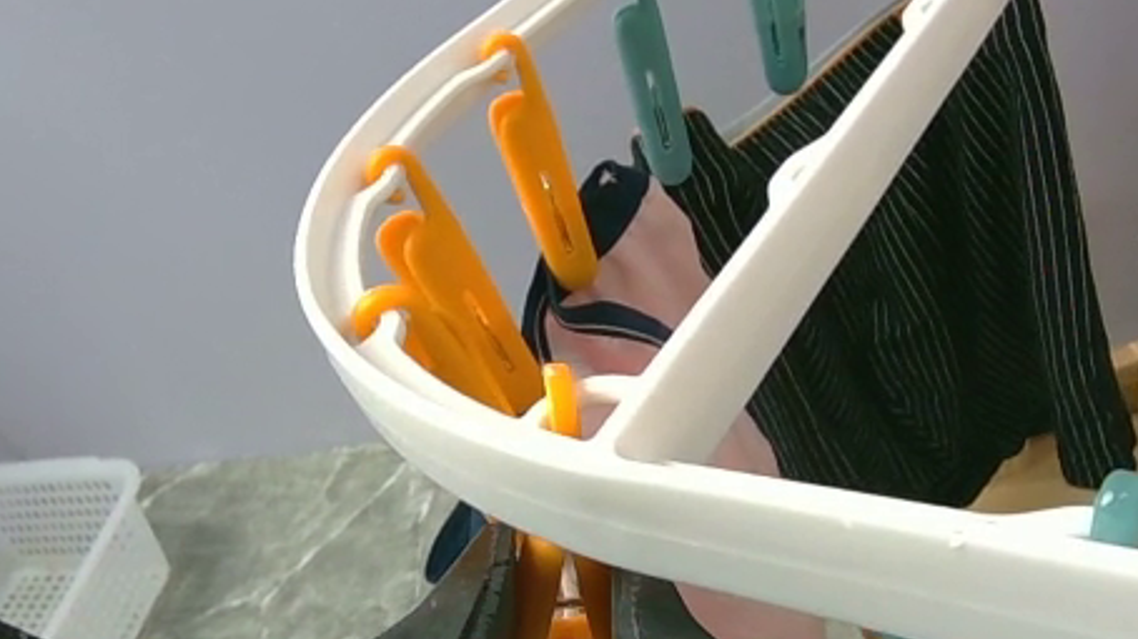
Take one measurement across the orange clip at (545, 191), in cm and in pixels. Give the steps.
Physical size ≈ 6.7 cm
Opposite edges: (494, 36), (578, 288)
Size in the image = sqrt((578 - 494)^2 + (288 - 36)^2) = 266 px
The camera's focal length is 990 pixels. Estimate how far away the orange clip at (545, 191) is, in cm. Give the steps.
Depth = focal length * physical size / size in the image = 990 * 6.7 / 266 = 24.9 cm
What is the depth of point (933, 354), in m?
0.39
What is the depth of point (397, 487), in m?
0.82
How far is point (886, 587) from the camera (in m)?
0.10
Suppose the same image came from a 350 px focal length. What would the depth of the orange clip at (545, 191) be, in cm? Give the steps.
Depth = focal length * physical size / size in the image = 350 * 6.7 / 266 = 8.8 cm
